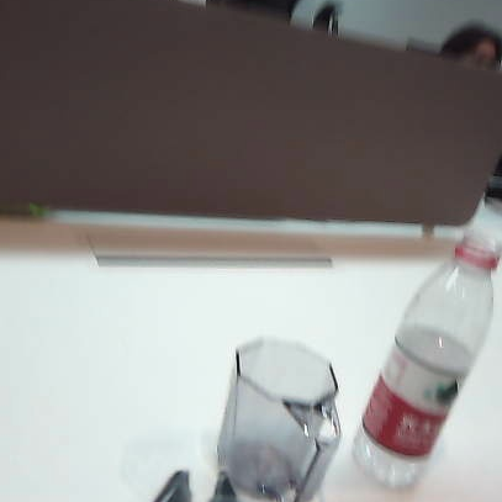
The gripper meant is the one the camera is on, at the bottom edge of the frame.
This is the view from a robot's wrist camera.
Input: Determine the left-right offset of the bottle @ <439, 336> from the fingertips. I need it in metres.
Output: 0.143 meters right.
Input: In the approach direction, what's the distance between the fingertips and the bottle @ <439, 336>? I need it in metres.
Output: ~0.279 meters.
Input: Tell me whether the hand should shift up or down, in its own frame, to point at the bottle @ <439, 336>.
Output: Down.
